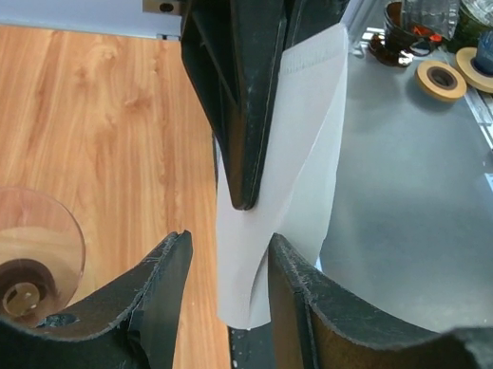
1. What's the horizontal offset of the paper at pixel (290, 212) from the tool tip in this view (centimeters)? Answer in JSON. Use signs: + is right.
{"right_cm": 2.4}
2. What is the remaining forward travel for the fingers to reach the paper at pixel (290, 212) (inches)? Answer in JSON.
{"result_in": 0.3}
